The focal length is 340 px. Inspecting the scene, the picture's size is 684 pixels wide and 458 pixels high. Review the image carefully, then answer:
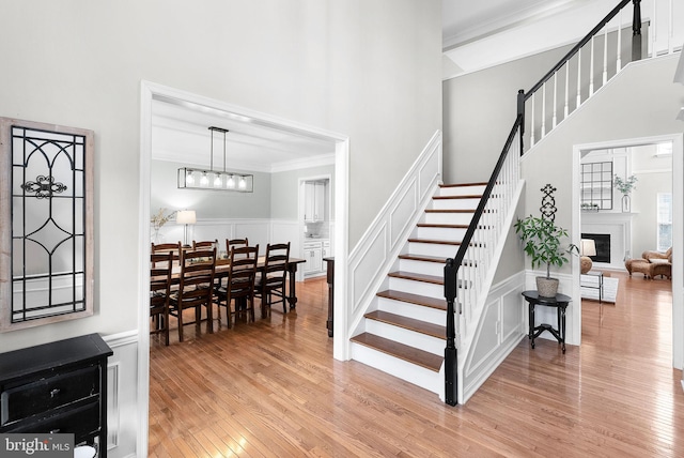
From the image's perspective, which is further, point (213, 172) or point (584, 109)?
point (213, 172)

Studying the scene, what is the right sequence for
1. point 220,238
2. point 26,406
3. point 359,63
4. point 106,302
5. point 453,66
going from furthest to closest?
point 220,238 → point 453,66 → point 359,63 → point 106,302 → point 26,406

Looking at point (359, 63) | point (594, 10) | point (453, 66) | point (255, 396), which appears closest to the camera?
point (255, 396)

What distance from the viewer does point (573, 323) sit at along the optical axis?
3916 millimetres

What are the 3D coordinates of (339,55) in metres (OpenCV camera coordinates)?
(-0.03, -1.66, 3.25)

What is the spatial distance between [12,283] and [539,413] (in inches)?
131

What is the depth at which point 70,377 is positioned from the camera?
1.54m

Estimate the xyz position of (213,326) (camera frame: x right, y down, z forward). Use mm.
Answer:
(-1694, 1287, 4484)

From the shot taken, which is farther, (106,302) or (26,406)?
(106,302)

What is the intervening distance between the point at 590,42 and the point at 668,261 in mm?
5905

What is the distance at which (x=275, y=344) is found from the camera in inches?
153

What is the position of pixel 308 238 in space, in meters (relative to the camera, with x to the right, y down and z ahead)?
(-0.88, 0.24, 8.88)

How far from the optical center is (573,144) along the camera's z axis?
388 centimetres

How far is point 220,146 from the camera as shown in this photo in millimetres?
6391

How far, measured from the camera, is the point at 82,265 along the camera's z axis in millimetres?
1796

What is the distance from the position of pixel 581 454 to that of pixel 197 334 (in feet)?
12.7

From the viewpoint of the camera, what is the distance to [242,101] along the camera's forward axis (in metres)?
2.47

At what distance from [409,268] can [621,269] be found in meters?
8.33

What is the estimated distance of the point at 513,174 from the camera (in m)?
4.05

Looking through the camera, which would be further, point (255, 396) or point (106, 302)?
point (255, 396)

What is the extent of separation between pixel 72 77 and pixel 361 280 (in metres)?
2.77

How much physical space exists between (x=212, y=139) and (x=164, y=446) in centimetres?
455

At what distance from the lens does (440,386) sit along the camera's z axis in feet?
9.04
